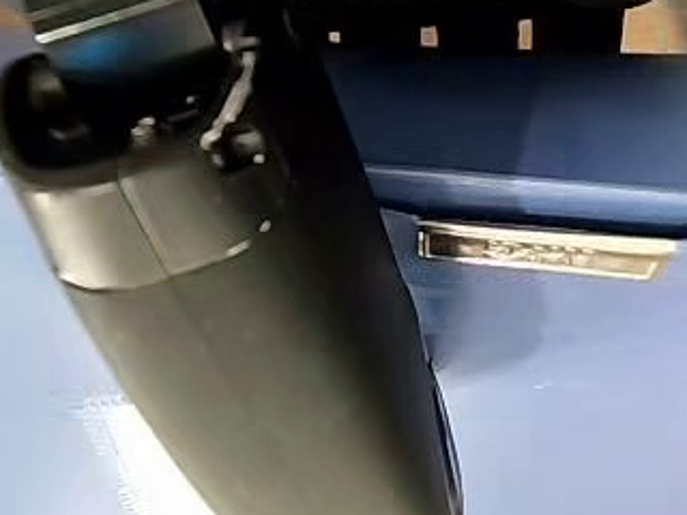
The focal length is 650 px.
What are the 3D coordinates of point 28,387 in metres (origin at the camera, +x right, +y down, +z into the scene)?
(-0.059, 0.024, 0.129)

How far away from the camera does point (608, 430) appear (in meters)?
0.138

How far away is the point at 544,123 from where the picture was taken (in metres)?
0.103

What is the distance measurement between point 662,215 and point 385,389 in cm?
5.6

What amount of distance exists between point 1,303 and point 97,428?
1.36 inches

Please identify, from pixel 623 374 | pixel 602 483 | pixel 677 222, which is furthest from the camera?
pixel 602 483

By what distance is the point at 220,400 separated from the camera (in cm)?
6.9

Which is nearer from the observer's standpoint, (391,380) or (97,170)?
(97,170)

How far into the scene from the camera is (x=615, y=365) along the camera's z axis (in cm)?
12.3

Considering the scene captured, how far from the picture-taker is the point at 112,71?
60 mm

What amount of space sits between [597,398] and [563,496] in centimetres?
4.2

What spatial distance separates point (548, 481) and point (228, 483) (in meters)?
0.102

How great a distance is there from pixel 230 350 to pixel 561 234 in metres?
0.058

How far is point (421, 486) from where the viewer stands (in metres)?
0.084

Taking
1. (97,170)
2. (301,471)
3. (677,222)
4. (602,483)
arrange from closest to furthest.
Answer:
1. (97,170)
2. (301,471)
3. (677,222)
4. (602,483)

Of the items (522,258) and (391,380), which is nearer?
(391,380)

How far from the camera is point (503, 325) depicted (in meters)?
0.115

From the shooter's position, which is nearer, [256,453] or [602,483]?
[256,453]

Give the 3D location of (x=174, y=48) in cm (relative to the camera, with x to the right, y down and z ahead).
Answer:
(-1.6, -1.9, 6.0)

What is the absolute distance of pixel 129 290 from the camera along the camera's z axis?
62mm

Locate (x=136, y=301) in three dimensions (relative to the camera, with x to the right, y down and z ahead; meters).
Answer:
(-0.019, 0.004, 0.062)

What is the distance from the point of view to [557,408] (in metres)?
0.133
